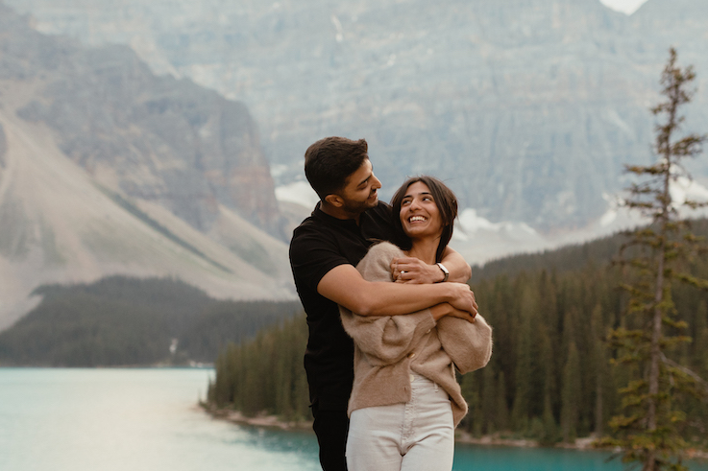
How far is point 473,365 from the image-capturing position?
4.90m

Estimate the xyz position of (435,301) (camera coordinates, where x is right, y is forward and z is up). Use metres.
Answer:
(0.44, 4.67, -0.36)

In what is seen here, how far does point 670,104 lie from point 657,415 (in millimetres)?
7255

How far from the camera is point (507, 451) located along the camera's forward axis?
7604cm

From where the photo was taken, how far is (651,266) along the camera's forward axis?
2007 cm

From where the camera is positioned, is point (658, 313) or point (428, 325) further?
point (658, 313)

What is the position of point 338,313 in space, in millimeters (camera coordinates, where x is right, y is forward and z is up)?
(-83, 5015, -447)

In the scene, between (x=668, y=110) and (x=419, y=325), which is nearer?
(x=419, y=325)

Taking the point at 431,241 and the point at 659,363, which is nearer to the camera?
the point at 431,241

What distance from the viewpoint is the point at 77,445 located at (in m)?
78.5

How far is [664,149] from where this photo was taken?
20334 millimetres

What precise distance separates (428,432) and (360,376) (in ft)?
1.59

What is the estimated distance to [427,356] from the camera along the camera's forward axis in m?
4.77

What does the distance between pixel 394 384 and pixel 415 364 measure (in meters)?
0.16

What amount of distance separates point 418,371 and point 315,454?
74234 millimetres

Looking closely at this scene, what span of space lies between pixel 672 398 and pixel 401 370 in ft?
56.2

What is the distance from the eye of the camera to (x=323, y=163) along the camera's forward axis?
16.5 ft

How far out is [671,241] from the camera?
784 inches

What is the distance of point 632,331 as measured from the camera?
2009 cm

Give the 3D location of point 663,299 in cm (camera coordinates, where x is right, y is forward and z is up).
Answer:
(698, 1950, -145)

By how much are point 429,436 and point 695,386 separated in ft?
54.9
